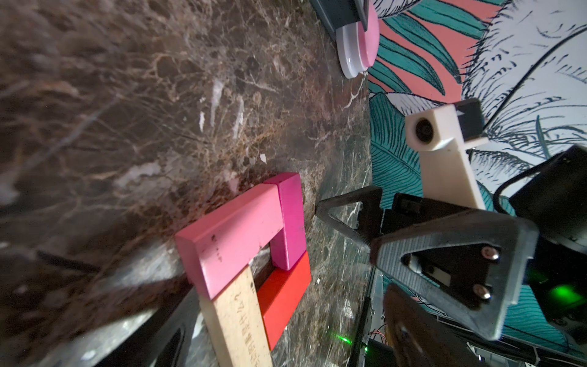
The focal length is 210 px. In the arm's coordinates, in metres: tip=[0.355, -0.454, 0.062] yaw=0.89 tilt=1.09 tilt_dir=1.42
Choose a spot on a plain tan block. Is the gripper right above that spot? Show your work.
Plain tan block: pixel (233, 319)
Going straight down, the gripper lands at: (246, 280)
Gap right in the picture ≈ -0.009 m
Gap up in the picture ≈ -0.015 m
Picture right, in the arm's axes = (cos(yaw), sin(yaw)) = (cos(0.89), sin(0.89)) = (0.629, 0.777)
Picture up, in the arm's axes = (-sin(yaw), cos(yaw)) = (-0.777, 0.629)
Move = gap right × picture right + gap up × picture up = -0.009 × (0.629, 0.777) + (-0.015) × (-0.777, 0.629) = (0.006, -0.016) m
Goal = tip + move = (0.355, -0.454) + (0.006, -0.016) = (0.361, -0.470) m
Distance to move = √(0.006² + (-0.016)²) = 0.017 m
Lined up (within 0.02 m)? 0.017 < 0.02, so yes
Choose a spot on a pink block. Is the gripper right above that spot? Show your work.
Pink block: pixel (223, 240)
Going straight down, the gripper lands at: (246, 280)
Gap right in the picture ≈ -0.016 m
Gap up in the picture ≈ 0.024 m
Picture right, in the arm's axes = (cos(yaw), sin(yaw)) = (cos(0.89), sin(0.89)) = (0.629, 0.777)
Picture up, in the arm's axes = (-sin(yaw), cos(yaw)) = (-0.777, 0.629)
Move = gap right × picture right + gap up × picture up = -0.016 × (0.629, 0.777) + 0.024 × (-0.777, 0.629) = (-0.029, 0.003) m
Goal = tip + move = (0.355, -0.454) + (-0.029, 0.003) = (0.326, -0.451) m
Distance to move = √((-0.029)² + 0.003²) = 0.029 m
Lined up (within 0.02 m)? 0.029 ≥ 0.02, so no
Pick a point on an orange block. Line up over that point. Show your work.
Orange block: pixel (280, 293)
Going straight down, the gripper lands at: (246, 280)
Gap right in the picture ≈ 0.031 m
Gap up in the picture ≈ -0.021 m
Picture right, in the arm's axes = (cos(yaw), sin(yaw)) = (cos(0.89), sin(0.89)) = (0.629, 0.777)
Picture up, in the arm's axes = (-sin(yaw), cos(yaw)) = (-0.777, 0.629)
Move = gap right × picture right + gap up × picture up = 0.031 × (0.629, 0.777) + (-0.021) × (-0.777, 0.629) = (0.036, 0.011) m
Goal = tip + move = (0.355, -0.454) + (0.036, 0.011) = (0.391, -0.443) m
Distance to move = √(0.036² + 0.011²) = 0.038 m
Lined up already (within 0.02 m)? 0.038 ≥ 0.02, so no
